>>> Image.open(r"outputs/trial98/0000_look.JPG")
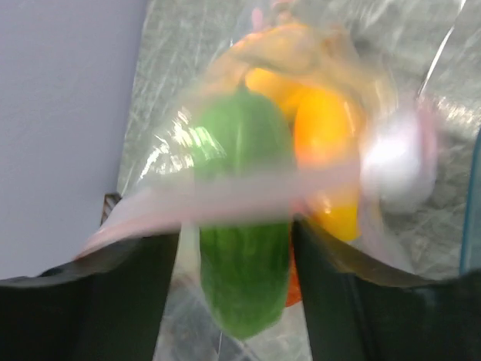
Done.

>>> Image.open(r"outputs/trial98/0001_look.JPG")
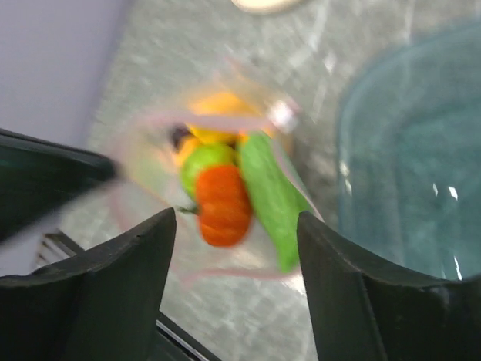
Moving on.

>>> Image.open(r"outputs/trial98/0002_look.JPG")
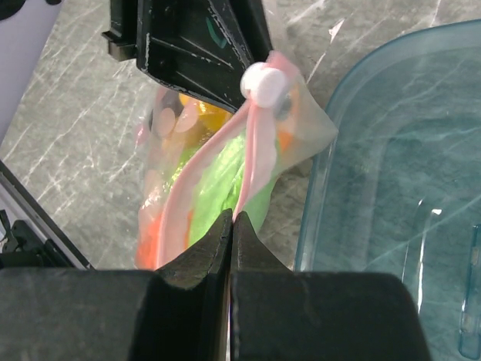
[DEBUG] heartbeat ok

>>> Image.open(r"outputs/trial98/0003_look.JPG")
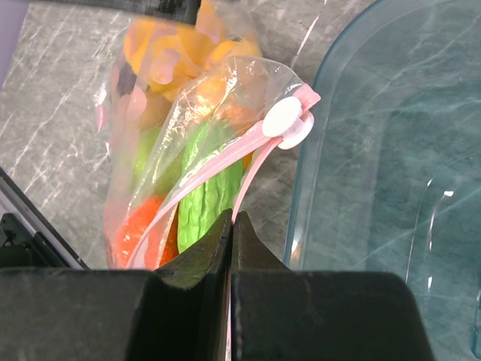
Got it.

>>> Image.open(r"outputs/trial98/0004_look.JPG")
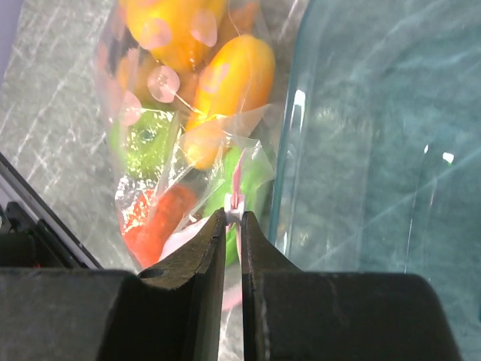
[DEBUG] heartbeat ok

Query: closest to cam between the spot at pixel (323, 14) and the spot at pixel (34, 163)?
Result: Should be the spot at pixel (323, 14).
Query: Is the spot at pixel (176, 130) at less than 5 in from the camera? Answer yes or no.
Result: No
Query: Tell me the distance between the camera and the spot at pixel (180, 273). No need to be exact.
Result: About 3 in from the camera.
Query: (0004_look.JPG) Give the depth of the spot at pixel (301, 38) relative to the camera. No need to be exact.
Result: The depth is 10 in.
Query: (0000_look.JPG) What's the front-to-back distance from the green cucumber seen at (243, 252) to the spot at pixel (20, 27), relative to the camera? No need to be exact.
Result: It's 14 in farther away.
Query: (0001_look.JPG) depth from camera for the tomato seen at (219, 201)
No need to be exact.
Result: Close to 11 in.
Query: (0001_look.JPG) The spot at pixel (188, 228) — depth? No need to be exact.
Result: The depth is 19 in.
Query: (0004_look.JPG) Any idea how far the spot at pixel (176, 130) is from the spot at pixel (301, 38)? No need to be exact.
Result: 5 in or so.
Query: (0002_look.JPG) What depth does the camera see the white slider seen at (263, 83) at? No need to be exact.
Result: It's about 5 in away.
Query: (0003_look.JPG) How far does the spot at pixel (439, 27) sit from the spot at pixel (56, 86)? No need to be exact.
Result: Roughly 20 in in a straight line.
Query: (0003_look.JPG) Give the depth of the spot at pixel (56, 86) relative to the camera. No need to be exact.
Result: 18 in.
